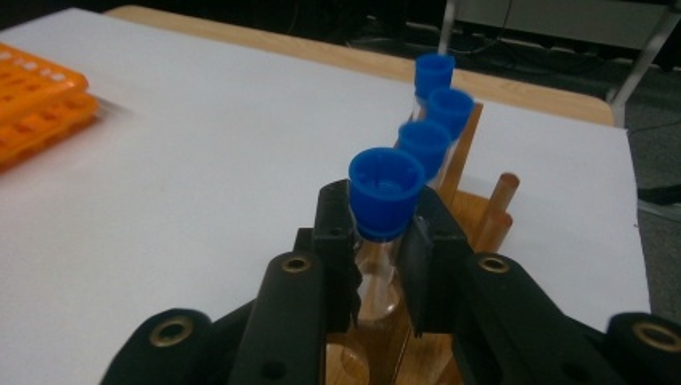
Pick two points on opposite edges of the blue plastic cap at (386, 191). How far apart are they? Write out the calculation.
Physical size ~ 2.2 cm
Endpoints: (386, 148), (386, 241)
Size in pixels = 241 - 148 = 93 px
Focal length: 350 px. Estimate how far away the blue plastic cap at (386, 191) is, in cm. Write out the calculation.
Depth = focal length * physical size / size in pixels = 350 * 2.2 / 93 = 8.3 cm
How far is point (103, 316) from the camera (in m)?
0.200
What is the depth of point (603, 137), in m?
0.311
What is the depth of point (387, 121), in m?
0.335
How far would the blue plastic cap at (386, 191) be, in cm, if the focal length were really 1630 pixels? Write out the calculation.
Depth = focal length * physical size / size in pixels = 1630 * 2.2 / 93 = 38.6 cm
